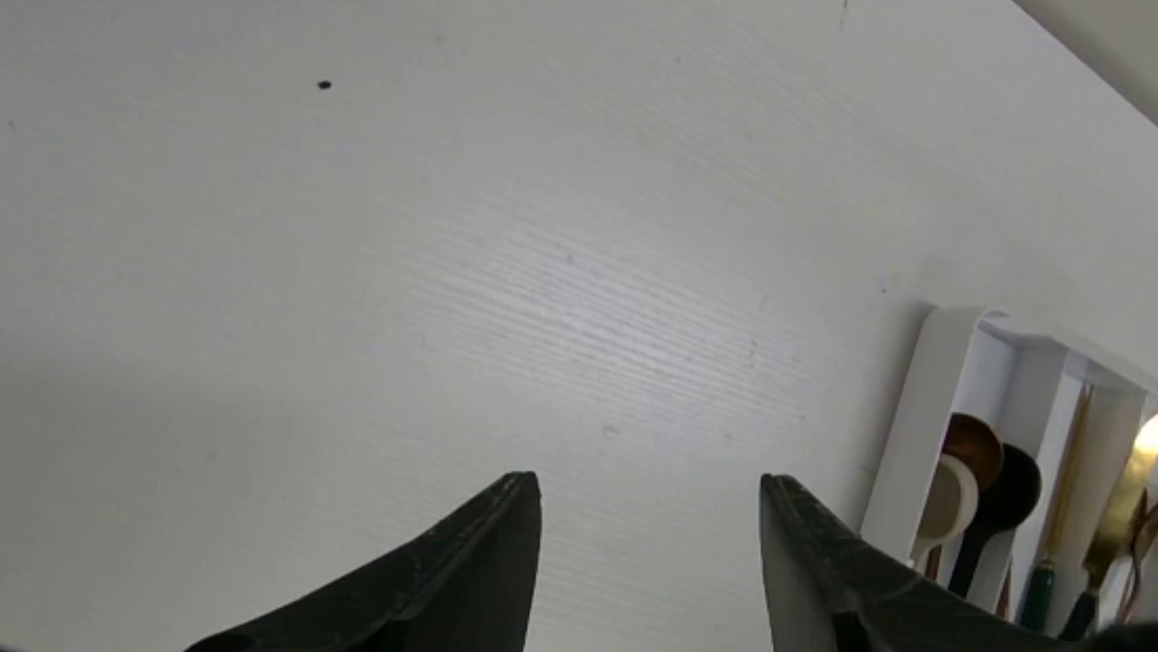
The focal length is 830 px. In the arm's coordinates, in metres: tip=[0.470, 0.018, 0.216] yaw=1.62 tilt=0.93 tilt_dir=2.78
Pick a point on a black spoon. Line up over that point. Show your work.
Black spoon: pixel (1009, 503)
Where the gripper would land: (420, 414)
Offset right in the image ≈ 0.294 m
Offset up in the image ≈ -0.058 m
Image right, in the arm's axes = (cos(yaw), sin(yaw)) = (cos(1.62), sin(1.62)) = (-0.049, 0.999)
Image up, in the arm's axes = (-sin(yaw), cos(yaw)) = (-0.999, -0.049)
Move = offset right × image right + offset up × image up = 0.294 × (-0.049, 0.999) + (-0.058) × (-0.999, -0.049) = (0.044, 0.297) m
New position = tip + move = (0.470, 0.018) + (0.044, 0.297) = (0.514, 0.315) m
Distance to move = √(0.044² + 0.297²) = 0.300 m
Lined up to begin with (within 0.02 m)? 0.300 ≥ 0.02, so no
